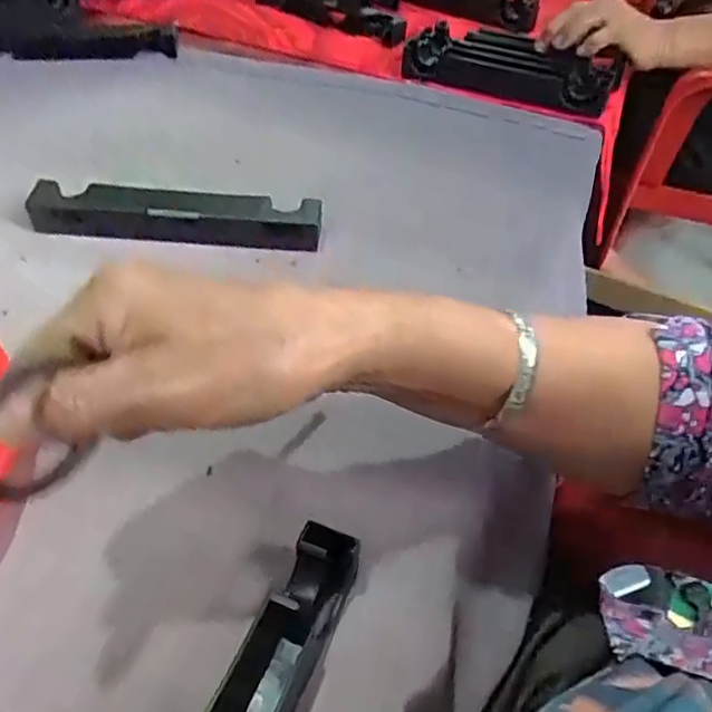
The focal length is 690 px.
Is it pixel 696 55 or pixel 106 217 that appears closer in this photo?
pixel 106 217

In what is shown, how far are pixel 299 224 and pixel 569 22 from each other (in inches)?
14.74

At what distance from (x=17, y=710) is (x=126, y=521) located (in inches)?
3.19

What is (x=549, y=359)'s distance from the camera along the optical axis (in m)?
0.279

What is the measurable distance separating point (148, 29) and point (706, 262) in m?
1.160

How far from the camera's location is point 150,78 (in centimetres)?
63.4

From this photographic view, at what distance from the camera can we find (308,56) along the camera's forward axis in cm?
70.4

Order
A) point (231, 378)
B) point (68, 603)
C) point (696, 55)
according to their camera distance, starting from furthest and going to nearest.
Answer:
point (696, 55) → point (68, 603) → point (231, 378)

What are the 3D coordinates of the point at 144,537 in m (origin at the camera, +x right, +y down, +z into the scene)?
(-0.095, 0.081, 0.309)

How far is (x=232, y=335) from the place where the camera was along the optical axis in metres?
0.219

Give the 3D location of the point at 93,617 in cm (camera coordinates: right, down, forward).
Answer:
(-11.1, 11.1, 29.2)

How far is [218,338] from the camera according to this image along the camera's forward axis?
21.8cm

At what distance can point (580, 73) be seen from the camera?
649mm

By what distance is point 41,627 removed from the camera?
0.940ft

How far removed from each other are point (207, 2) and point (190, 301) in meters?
0.684

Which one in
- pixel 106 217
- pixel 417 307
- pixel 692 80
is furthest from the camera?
pixel 692 80

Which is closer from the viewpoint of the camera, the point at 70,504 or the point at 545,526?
the point at 70,504

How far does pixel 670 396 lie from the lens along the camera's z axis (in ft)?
0.961

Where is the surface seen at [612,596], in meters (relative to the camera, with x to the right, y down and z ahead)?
(0.145, 0.136, 0.391)

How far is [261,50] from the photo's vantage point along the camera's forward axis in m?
0.707

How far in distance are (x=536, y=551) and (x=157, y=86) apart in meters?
0.513

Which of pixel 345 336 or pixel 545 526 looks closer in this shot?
pixel 345 336

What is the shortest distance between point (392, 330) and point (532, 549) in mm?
189
